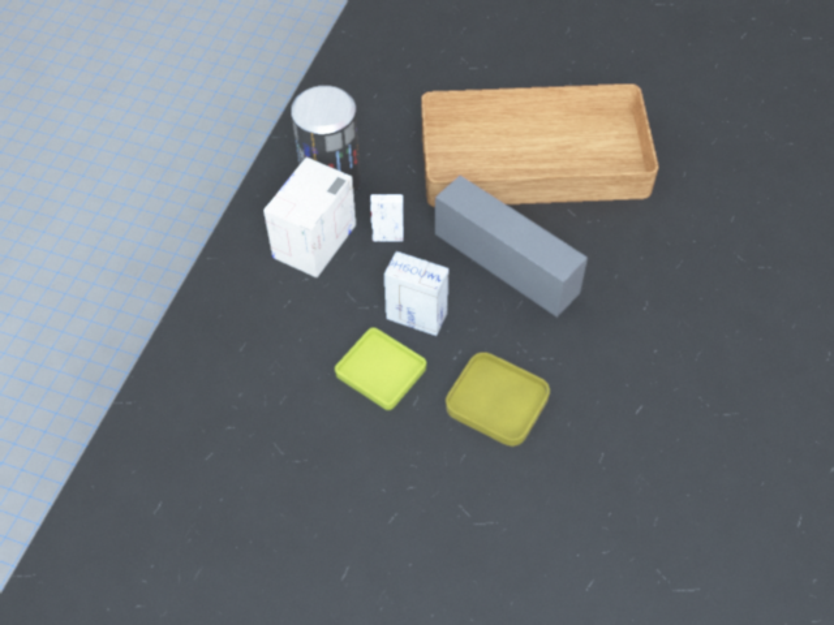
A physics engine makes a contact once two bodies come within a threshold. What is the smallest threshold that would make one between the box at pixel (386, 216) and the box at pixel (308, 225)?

0.024m

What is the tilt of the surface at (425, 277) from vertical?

89 deg

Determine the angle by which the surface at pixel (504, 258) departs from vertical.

0 deg

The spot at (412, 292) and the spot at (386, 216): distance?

0.118m

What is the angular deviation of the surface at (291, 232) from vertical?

0 deg

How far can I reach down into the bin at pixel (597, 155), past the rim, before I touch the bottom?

0.040m

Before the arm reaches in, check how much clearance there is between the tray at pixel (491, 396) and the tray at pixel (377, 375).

0.037m

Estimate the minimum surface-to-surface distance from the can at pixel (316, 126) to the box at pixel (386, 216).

0.055m

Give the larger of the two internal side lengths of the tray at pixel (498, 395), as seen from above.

0.082m

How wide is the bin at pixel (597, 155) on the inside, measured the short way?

0.132m

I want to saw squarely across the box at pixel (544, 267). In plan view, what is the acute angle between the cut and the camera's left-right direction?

49 deg

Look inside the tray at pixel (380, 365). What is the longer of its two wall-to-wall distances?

0.067m

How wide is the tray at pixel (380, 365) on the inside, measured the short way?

0.060m

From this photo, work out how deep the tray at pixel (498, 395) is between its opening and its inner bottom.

0.010m

